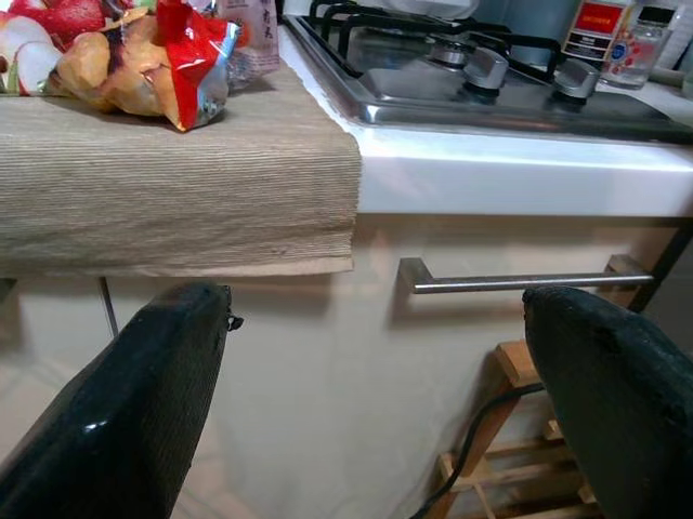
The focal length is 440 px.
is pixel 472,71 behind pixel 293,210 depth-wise yep
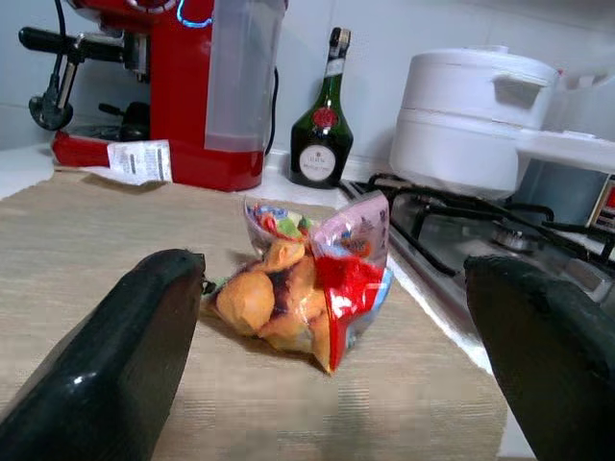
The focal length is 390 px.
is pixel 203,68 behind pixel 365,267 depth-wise yep
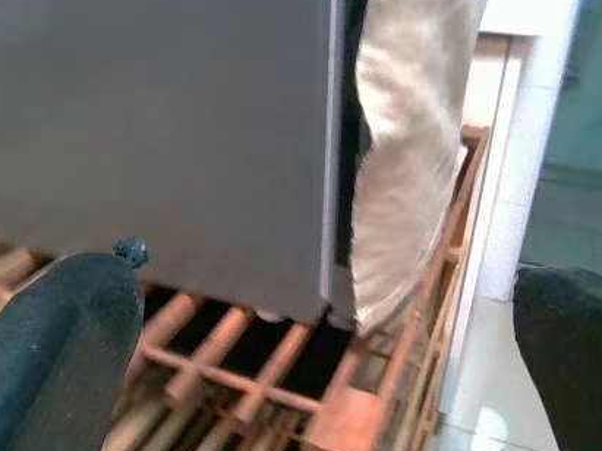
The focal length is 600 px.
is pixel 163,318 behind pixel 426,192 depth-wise yep
